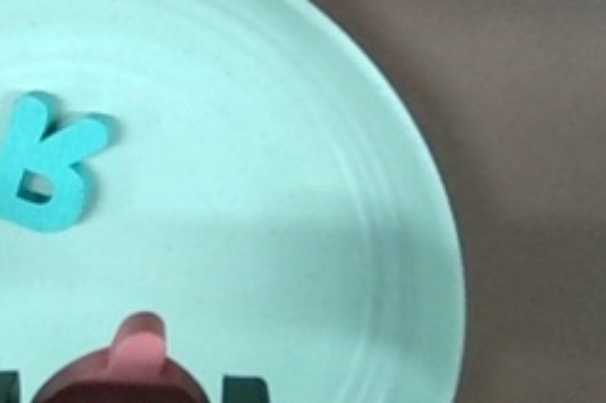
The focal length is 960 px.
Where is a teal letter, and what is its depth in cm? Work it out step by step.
Location: (40, 184)
Edge pixels: (26, 227), (62, 127)
Span in pixels = √((62 - 26)² + (227 - 127)²) = 106 px
True span ≈ 2.8 cm
Distance = focal length × true span / span in pixels = 960 × 2.8 / 106 = 25.4 cm
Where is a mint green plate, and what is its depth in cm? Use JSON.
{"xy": [273, 213], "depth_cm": 24.8}
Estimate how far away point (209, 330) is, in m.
0.26
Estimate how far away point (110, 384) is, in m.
0.14
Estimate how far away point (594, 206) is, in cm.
24.6
